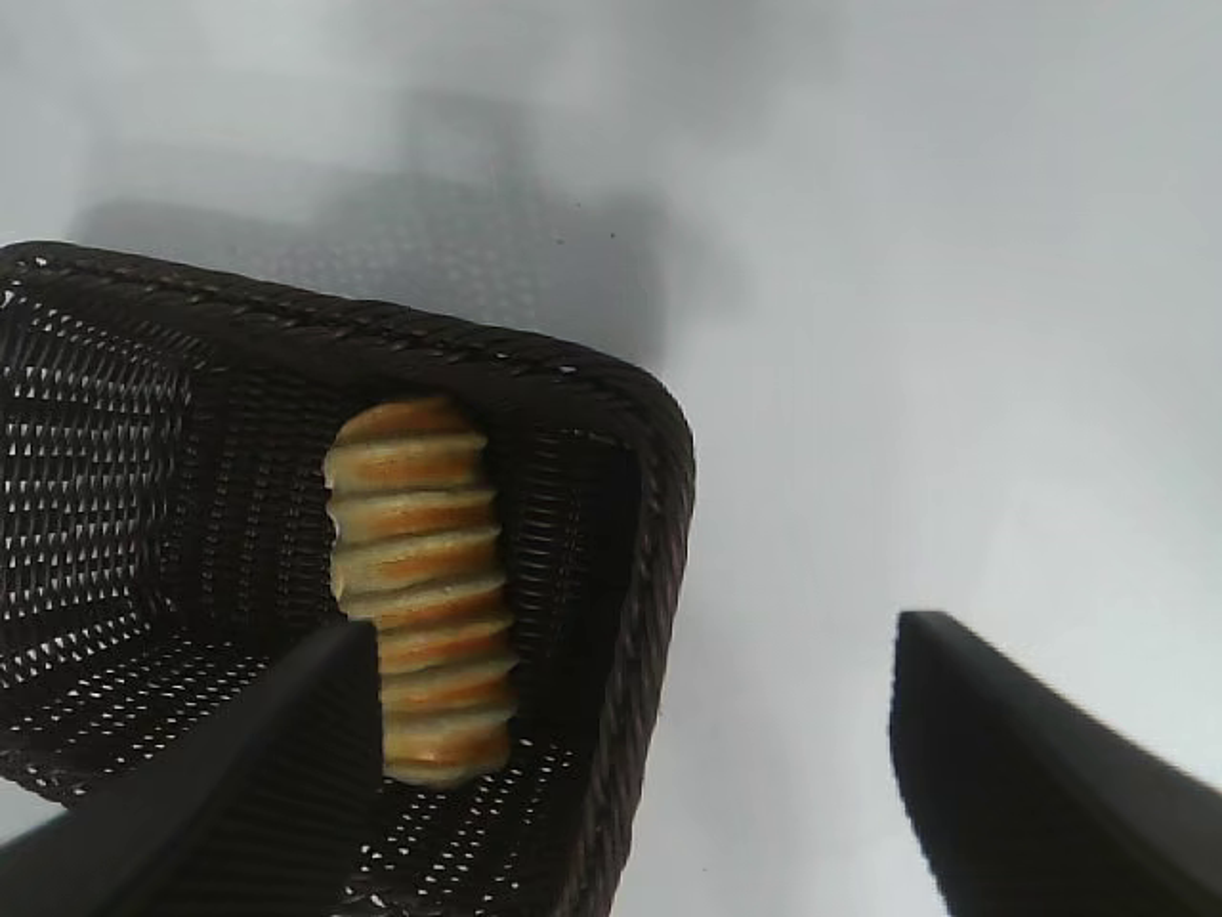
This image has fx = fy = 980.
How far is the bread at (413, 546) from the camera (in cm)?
34.1
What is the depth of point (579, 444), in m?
0.388
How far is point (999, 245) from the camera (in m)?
0.378
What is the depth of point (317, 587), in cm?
40.5
